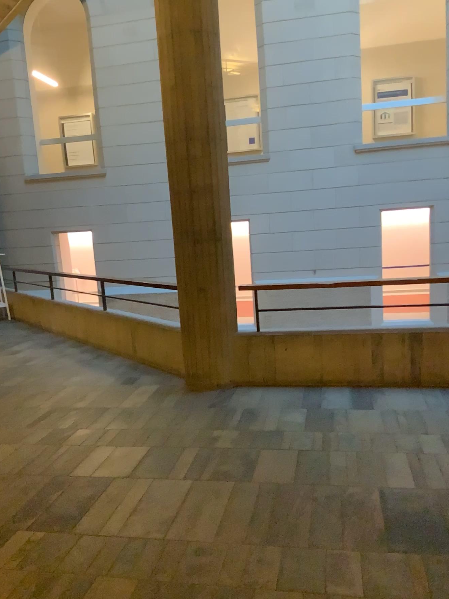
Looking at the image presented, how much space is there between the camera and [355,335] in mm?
4827

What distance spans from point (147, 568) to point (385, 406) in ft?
7.97

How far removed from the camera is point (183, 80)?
14.7 feet

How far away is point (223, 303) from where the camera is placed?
4.89 meters

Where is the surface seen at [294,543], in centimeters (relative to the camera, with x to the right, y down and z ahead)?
(33, 114, 252)

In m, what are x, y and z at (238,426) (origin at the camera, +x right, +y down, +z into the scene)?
(0.11, 0.95, 3.99)

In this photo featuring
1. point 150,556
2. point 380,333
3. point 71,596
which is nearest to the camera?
point 71,596

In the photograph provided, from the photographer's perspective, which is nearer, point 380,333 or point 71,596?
point 71,596

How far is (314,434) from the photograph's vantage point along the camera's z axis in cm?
375

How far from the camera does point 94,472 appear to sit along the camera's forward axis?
3369 mm

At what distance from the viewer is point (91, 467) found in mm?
3441

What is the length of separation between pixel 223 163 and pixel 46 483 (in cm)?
302

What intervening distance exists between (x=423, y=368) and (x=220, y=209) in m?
2.24

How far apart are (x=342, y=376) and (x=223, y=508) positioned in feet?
7.27

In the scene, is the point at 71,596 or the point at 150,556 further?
the point at 150,556

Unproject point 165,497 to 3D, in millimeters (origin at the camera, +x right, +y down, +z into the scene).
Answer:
(-332, 1116, 3017)

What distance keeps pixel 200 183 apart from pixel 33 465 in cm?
260

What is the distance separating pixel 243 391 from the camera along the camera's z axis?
484cm

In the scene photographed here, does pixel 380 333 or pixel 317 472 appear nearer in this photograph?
pixel 317 472

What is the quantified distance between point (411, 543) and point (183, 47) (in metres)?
3.96

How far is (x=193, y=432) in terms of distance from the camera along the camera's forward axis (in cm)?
395

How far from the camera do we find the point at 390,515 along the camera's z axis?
2.70 metres

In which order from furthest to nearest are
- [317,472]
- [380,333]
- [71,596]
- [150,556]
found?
1. [380,333]
2. [317,472]
3. [150,556]
4. [71,596]
